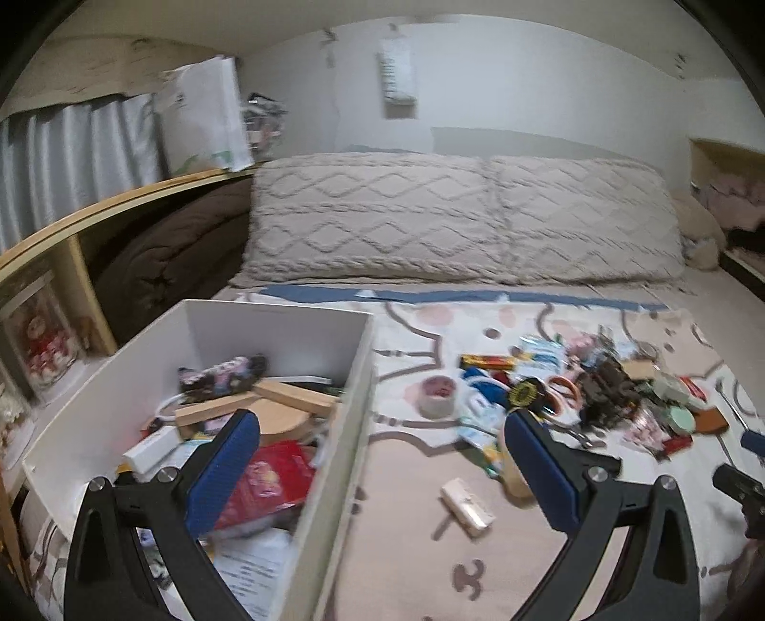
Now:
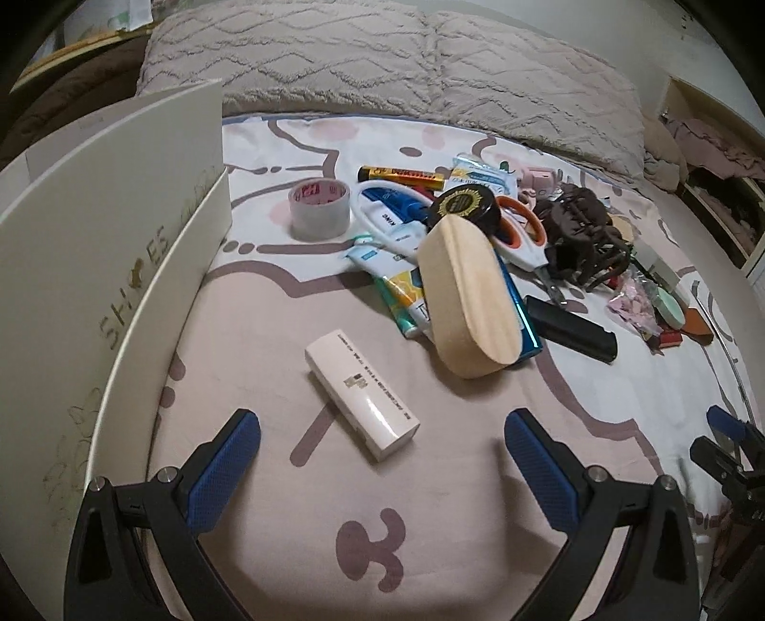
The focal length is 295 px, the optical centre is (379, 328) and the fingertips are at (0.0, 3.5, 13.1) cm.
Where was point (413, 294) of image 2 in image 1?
[495, 455]
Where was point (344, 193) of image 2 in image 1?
[453, 387]
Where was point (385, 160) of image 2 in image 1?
[475, 347]
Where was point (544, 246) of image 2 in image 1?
[578, 408]
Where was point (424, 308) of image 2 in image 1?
[501, 464]
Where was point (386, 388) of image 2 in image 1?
[481, 505]
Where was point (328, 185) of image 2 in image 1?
[442, 379]
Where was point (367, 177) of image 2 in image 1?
[464, 364]
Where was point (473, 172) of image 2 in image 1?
[534, 354]
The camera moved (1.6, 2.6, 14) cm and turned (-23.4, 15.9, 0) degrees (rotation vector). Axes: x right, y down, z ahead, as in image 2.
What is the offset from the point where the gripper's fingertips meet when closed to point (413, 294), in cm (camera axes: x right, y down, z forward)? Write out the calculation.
Match in image 1: (495, 455)
Lens distortion: too large to triangulate
Estimated depth ≈ 14.7 cm
Right of the camera = (x - centre x) × depth / focal length = (413 - 379) × 14.7 / 295 = 1.7 cm
Down from the camera = (y - centre y) × depth / focal length = (294 - 328) × 14.7 / 295 = -1.7 cm
From the fingertips = (right, down, depth) - fingertips = (1.7, -1.7, 14.7) - (0.0, 3.5, 13.1) = (1.7, -5.2, 1.6) cm
Would closing now pinch that exact spot? no
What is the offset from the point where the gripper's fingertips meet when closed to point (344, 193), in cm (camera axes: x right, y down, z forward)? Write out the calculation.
Match in image 1: (453, 387)
Lens distortion: too large to triangulate
Estimated depth ≈ 19.1 cm
Right of the camera ≈ -2.4 cm
Down from the camera ≈ -9.5 cm
From the fingertips = (right, down, depth) - fingertips = (-2.4, -9.5, 19.1) - (0.0, 3.5, 13.1) = (-2.4, -13.0, 6.0) cm
Would closing now pinch that exact spot? no
